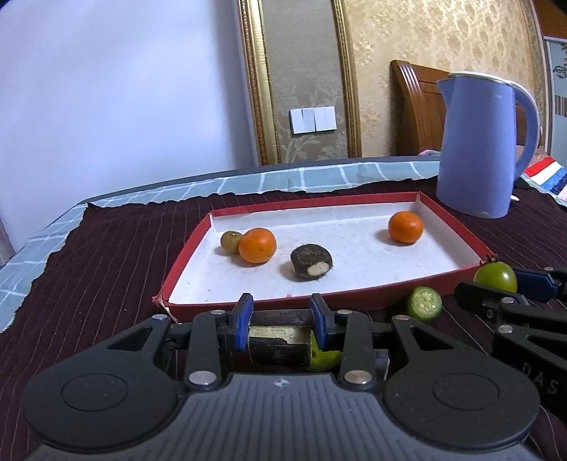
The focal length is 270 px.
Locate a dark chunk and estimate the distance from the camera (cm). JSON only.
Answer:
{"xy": [278, 342], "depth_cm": 12.5}

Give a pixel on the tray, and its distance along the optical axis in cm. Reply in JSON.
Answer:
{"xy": [354, 301], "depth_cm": 20.6}

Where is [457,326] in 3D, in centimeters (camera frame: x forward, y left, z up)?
(18.6, -15.5, -7.9)

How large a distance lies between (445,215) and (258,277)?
248 millimetres

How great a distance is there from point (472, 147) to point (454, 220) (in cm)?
14.8

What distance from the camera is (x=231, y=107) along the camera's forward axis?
879 mm

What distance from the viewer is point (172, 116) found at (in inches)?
33.00

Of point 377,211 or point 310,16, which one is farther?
point 310,16

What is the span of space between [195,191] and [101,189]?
587 millimetres

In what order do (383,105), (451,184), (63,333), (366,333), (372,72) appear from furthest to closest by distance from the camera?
1. (383,105)
2. (372,72)
3. (451,184)
4. (63,333)
5. (366,333)

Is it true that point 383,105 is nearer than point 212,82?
No

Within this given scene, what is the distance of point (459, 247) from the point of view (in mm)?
265

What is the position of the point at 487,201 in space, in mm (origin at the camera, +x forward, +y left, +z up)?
(327, -330, 56)

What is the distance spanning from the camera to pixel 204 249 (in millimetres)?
330

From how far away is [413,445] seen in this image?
35 millimetres

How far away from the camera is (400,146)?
3.494 ft

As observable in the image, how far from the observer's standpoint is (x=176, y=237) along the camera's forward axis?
1.280 feet

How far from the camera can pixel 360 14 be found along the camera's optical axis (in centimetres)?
77.7

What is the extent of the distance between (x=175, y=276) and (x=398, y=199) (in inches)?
12.51
